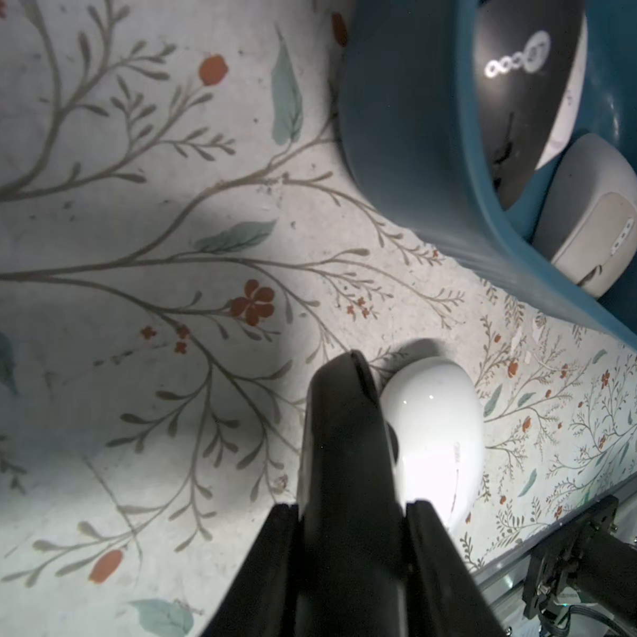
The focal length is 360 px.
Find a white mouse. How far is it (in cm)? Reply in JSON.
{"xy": [430, 401], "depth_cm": 15.5}
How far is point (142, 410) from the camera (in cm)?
11.1
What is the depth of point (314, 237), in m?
0.13
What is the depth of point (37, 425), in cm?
9.6
